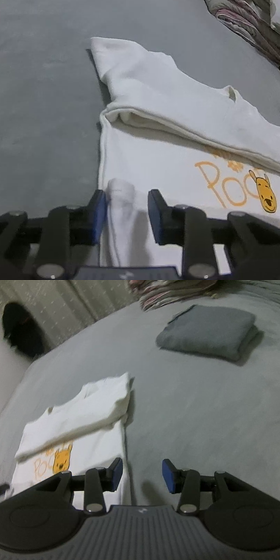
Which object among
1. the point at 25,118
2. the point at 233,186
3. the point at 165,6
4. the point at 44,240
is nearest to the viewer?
the point at 44,240

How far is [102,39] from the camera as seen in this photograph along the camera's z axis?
27.0cm

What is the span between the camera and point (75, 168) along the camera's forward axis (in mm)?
180

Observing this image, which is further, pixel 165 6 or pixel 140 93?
pixel 165 6

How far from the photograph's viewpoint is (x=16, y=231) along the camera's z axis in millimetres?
80

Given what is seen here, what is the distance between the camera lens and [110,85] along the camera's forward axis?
234mm

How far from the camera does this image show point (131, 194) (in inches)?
7.03

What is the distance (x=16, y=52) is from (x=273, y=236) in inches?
9.58

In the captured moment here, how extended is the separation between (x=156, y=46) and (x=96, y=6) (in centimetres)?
11.6

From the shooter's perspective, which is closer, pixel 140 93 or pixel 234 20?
pixel 140 93

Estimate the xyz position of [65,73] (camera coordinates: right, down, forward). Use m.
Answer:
(-0.070, -0.063, 0.236)

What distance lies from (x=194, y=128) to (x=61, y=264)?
0.213 meters

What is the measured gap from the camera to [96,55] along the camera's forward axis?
0.862 feet

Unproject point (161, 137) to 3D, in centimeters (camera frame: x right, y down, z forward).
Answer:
(2.0, -0.3, 24.5)

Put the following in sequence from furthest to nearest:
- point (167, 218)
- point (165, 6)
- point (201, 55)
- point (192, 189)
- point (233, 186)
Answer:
point (165, 6) > point (201, 55) > point (233, 186) > point (192, 189) > point (167, 218)

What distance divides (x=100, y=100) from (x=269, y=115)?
397mm

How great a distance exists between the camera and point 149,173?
21.1 centimetres

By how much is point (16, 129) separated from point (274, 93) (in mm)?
654

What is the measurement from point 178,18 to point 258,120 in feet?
1.062

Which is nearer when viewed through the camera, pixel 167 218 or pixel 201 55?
pixel 167 218

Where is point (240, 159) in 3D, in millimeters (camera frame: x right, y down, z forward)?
(124, 24, 303)

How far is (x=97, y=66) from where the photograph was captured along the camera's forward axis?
256 millimetres

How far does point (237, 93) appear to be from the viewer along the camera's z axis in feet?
1.387
